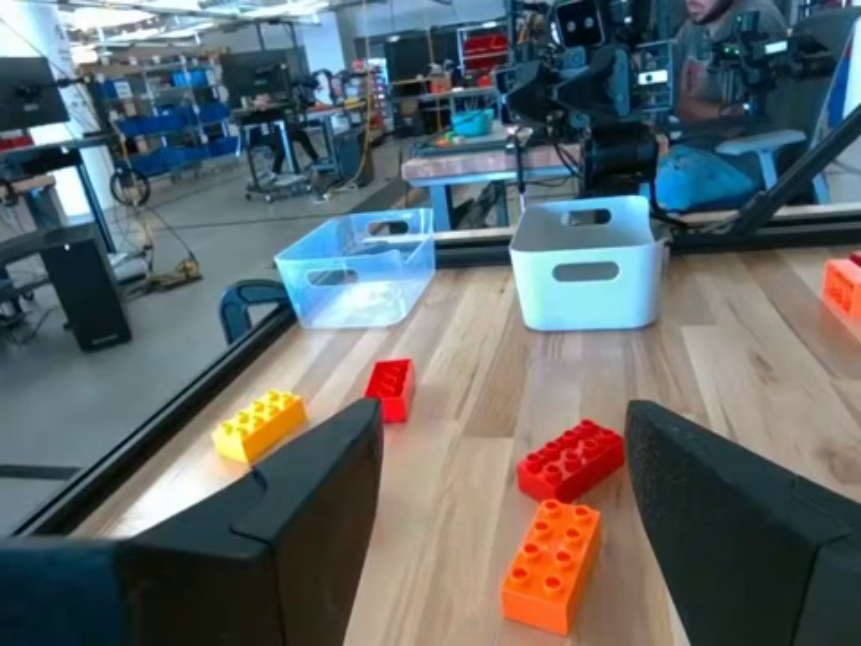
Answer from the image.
The white plastic bin at (587, 259) lies, in relation to the yellow block at (264, 422), on the right side of it in the image.
Looking at the gripper, you'd find the red block at (578, 458) off to the right in this shot.
Toward the white plastic bin at (587, 259), the red block at (578, 458) must move in the image in this vertical direction: up.
In image terms, the vertical direction the yellow block at (264, 422) must move to reach the white plastic bin at (587, 259) is up.
toward the red block at (578, 458), the camera-relative depth direction for the white plastic bin at (587, 259): closer
